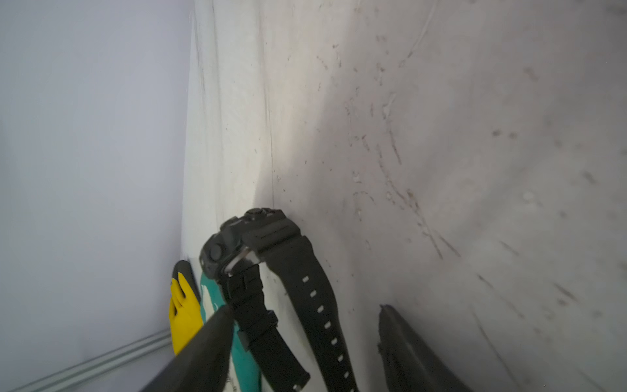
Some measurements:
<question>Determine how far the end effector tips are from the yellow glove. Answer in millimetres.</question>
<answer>347</answer>
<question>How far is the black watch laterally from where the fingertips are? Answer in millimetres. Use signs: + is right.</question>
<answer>-23</answer>
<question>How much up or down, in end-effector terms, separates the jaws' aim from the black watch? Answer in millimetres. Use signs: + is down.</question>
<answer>-22</answer>
